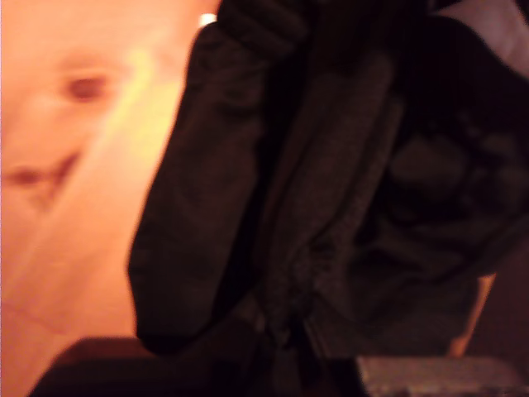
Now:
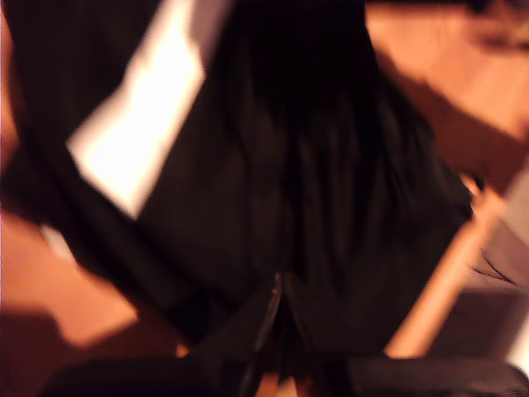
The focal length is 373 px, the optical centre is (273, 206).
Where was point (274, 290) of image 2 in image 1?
on the gripper
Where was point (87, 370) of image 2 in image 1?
on the gripper
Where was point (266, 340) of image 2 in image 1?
on the gripper
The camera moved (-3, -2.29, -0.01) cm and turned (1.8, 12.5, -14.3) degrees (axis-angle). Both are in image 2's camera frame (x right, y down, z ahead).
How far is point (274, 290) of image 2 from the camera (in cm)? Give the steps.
Same point in image 1: it moves with the camera, so can't triangulate
Depth by eye: about 11.4 cm
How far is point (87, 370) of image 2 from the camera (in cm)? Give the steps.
Same point in image 1: it moves with the camera, so can't triangulate
Depth by eye: about 5.7 cm
